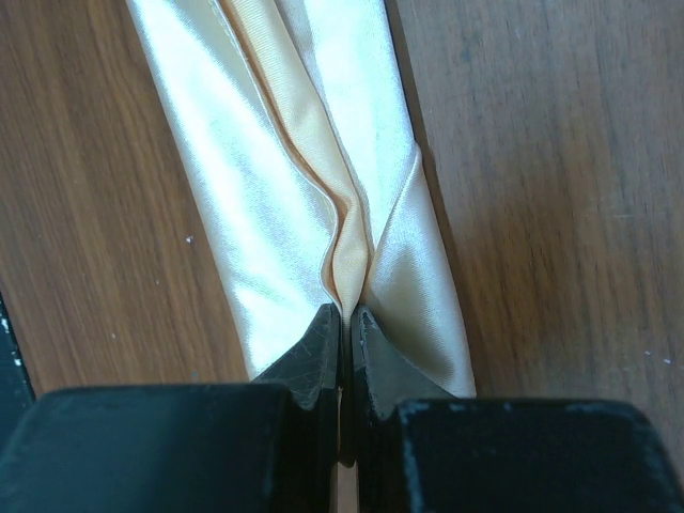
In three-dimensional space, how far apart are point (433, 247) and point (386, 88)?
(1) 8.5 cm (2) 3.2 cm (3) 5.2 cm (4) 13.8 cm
3

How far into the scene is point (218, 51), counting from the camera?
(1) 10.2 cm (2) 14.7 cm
2

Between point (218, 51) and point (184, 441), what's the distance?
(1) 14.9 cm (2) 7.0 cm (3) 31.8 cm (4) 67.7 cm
1

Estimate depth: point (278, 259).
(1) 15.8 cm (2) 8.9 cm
1

